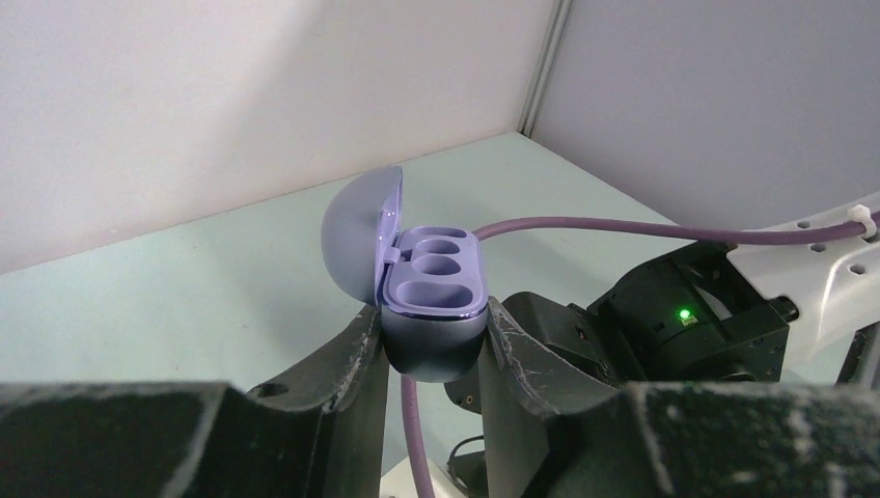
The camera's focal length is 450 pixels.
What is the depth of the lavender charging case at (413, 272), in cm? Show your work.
Physical size ≈ 5.6 cm
Opposite edges: (351, 181), (474, 361)
Size in the image = √((474 − 351)² + (361 − 181)²) = 218 px
Depth = focal length × physical size / size in the image = 450 × 5.6 / 218 = 11.6 cm
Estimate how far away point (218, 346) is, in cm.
47.0
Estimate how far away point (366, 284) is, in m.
0.109
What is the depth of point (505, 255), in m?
0.666
